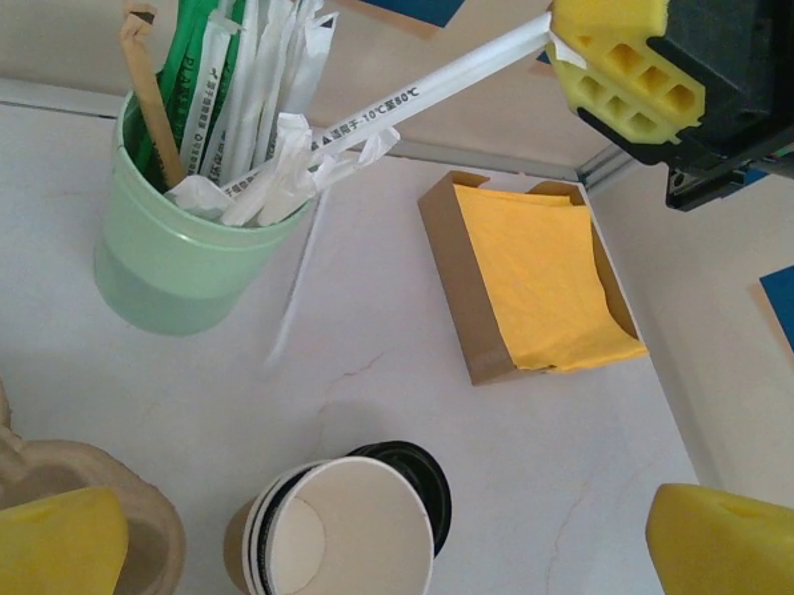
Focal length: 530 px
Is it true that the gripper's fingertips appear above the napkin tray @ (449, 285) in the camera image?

No.

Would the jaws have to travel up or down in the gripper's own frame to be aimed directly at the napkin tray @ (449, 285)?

For pointing at the napkin tray @ (449, 285), the required vertical shift in the gripper's frame is down.

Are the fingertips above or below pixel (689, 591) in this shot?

The fingertips appear above pixel (689, 591) in the shot.

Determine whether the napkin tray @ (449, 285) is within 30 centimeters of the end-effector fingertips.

no

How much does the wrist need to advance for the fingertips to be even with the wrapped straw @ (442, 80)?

Around 6.0 inches to go.

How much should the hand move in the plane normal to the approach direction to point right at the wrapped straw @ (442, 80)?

It's 0.9 inches to the right and 2.7 inches up in the gripper's frame.

